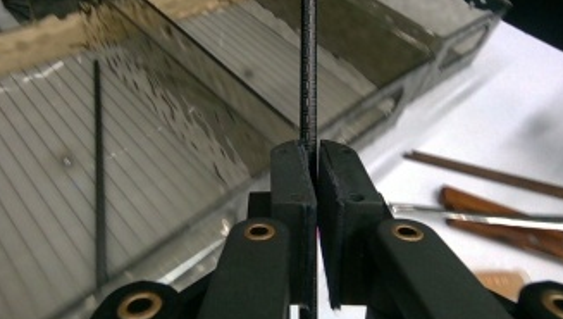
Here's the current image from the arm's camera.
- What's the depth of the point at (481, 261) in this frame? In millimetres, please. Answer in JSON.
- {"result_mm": 272}
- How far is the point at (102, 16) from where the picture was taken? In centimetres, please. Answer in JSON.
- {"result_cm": 29}
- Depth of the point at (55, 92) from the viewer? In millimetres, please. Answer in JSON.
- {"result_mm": 303}
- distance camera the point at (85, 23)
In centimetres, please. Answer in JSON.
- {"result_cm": 33}
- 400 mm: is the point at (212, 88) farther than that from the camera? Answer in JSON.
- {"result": false}
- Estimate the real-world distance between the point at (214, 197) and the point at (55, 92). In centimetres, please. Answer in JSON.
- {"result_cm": 16}
